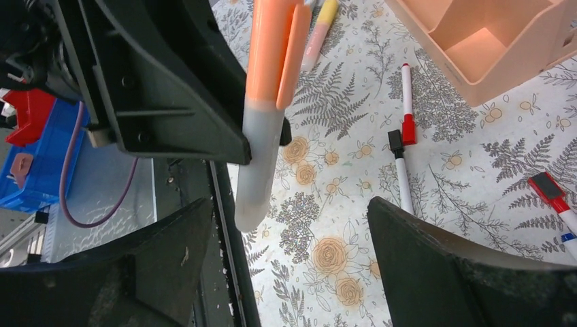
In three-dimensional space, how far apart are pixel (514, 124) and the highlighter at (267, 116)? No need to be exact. 27 centimetres or so.
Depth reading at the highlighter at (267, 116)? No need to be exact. 12 centimetres.
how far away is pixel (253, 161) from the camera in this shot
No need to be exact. 14 centimetres, roughly.
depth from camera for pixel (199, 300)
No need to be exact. Roughly 39 centimetres from the viewpoint.
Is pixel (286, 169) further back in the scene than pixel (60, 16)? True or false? True
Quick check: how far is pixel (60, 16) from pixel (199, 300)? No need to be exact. My estimate is 36 centimetres.
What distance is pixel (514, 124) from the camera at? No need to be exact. Around 28 centimetres.
